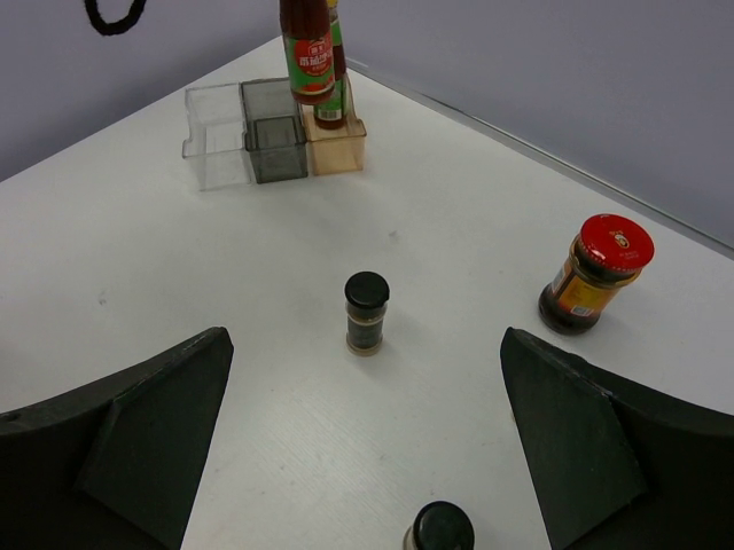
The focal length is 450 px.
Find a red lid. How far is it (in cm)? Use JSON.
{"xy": [613, 240], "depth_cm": 40.9}
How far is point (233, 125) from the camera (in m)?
0.71
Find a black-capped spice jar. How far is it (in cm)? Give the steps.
Position in the image: (365, 289)
Edges: (348, 313), (384, 313)
Span in the image = 384 - 348 = 36 px
Physical span ~ 3.4 cm
Depth = focal length * physical span / span in the image = 450 * 3.4 / 36 = 42.5 cm
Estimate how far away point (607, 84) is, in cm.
58.2
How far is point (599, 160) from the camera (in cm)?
65.8
